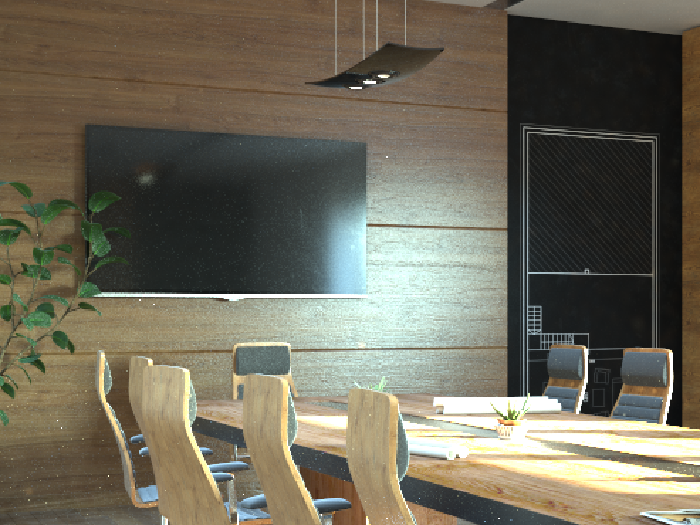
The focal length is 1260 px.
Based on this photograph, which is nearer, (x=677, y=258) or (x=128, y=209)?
(x=128, y=209)

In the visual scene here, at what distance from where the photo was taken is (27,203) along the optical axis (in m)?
8.61

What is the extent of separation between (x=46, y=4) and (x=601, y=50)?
4.45 meters

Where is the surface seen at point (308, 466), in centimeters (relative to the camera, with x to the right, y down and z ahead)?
(-16, 78, 481)

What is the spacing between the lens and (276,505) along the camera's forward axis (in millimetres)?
3979

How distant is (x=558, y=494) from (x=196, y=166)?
586 cm

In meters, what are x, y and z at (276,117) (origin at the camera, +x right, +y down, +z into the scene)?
(-0.53, -1.05, 9.26)

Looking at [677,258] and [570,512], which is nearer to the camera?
[570,512]

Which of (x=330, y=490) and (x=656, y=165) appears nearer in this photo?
(x=330, y=490)

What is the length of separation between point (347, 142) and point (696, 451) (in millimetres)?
5267

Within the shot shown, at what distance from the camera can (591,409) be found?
10.3 m

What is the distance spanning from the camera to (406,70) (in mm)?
6416

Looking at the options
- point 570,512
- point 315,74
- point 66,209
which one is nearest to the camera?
point 570,512

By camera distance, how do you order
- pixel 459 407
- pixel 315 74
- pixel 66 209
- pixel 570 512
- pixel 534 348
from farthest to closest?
pixel 534 348 > pixel 315 74 > pixel 66 209 > pixel 459 407 > pixel 570 512

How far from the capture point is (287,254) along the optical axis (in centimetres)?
918

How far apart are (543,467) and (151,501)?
8.58 feet

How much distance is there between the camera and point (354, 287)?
9357 mm

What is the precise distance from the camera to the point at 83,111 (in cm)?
876

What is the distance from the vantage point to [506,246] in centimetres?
991

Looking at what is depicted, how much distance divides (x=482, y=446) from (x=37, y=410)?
180 inches

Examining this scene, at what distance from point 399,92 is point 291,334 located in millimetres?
2018

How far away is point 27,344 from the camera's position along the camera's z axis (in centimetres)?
858

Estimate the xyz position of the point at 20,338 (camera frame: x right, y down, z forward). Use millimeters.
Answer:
(-2163, 508, 8560)
